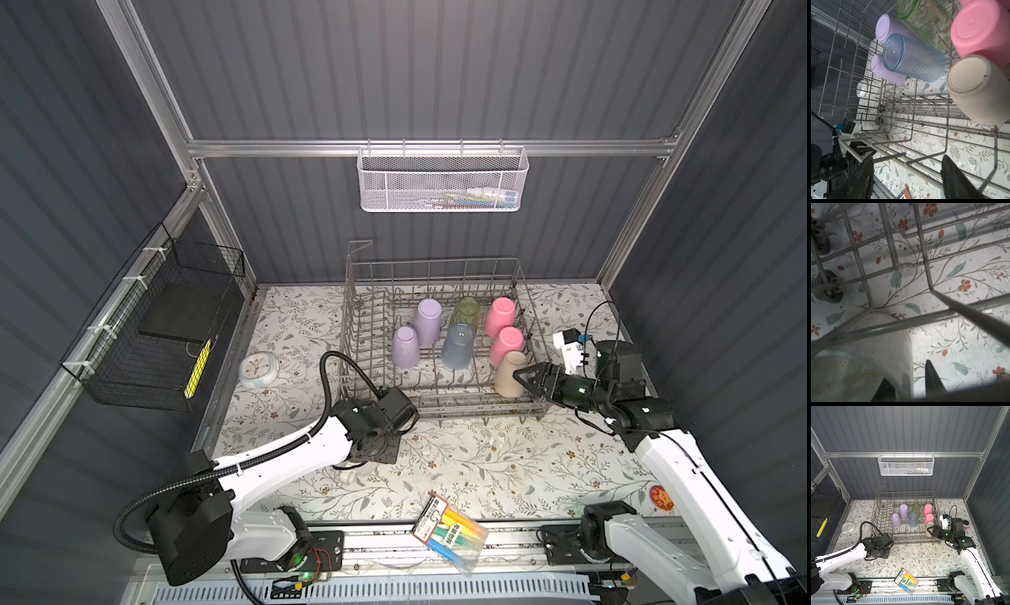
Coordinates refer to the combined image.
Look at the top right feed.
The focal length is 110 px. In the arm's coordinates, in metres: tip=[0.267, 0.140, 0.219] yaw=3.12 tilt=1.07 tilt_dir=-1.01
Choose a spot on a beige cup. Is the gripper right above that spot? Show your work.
Beige cup: pixel (981, 91)
Going straight down, the gripper lands at: (977, 147)
Offset right in the image ≈ 0.055 m
Offset up in the image ≈ 0.061 m
Image right, in the arm's axes = (cos(yaw), sin(yaw)) = (cos(3.12), sin(3.12)) = (-1.000, 0.022)
Image up, in the arm's axes = (-sin(yaw), cos(yaw)) = (-0.022, -1.000)
Move = offset right × image right + offset up × image up = 0.055 × (-1.000, 0.022) + 0.061 × (-0.022, -1.000) = (-0.056, -0.060) m
Goal = tip + move = (0.267, 0.140) + (-0.056, -0.060) = (0.211, 0.080) m
Distance to move = √((-0.056)² + (-0.060)²) = 0.082 m
Lined up (within 0.02 m)? 0.082 ≥ 0.02, so no
